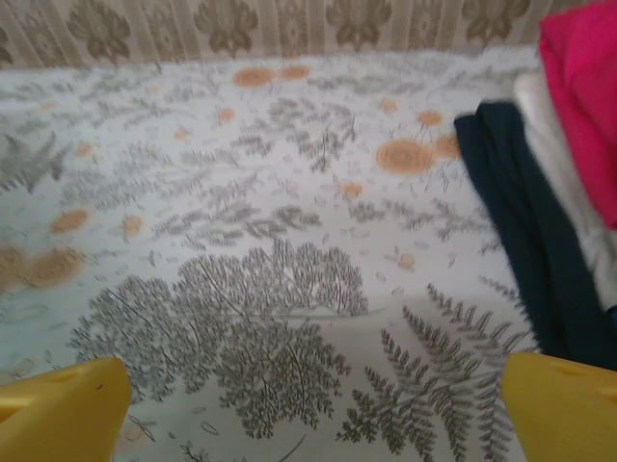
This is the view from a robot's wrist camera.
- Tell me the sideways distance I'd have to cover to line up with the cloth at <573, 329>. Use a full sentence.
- To line the gripper up with the cloth at <573, 329>, it needs to move 11.5 cm to the right.
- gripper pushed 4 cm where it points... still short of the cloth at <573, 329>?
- Yes.
